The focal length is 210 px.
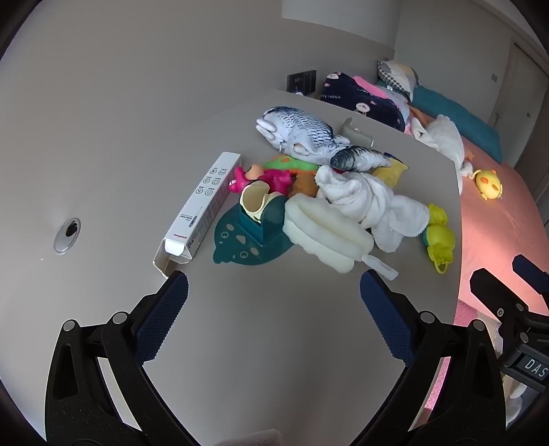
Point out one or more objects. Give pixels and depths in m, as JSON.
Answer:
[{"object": "cream ice-lolly toy", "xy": [326, 237], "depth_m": 0.164}, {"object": "white cloth", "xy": [371, 202], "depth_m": 0.182}, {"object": "plush fish", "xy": [302, 134], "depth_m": 0.238}, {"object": "white opened carton box", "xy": [202, 206], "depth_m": 0.198}, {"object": "grey table", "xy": [268, 326], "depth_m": 0.156}]

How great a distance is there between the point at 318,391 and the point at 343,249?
4.66 inches

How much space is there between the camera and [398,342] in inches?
2.42

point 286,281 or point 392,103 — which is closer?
point 286,281

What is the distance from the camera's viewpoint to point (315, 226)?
16.8 cm

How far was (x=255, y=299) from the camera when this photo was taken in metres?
0.17

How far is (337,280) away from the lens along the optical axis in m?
0.18

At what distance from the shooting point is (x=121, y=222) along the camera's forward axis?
0.21 metres

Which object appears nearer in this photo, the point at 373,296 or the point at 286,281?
the point at 373,296

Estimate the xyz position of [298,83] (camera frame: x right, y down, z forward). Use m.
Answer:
(0.069, -0.415, 0.556)

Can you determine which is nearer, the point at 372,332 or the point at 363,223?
the point at 372,332

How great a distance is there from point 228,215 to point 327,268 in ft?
0.39

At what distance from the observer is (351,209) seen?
174mm

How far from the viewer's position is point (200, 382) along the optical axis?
121 mm

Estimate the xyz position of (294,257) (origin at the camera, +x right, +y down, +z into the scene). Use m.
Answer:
(0.018, 0.036, 0.197)

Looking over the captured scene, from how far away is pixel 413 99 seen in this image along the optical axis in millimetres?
1305

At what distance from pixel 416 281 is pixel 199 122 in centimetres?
43.5

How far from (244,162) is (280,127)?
69mm
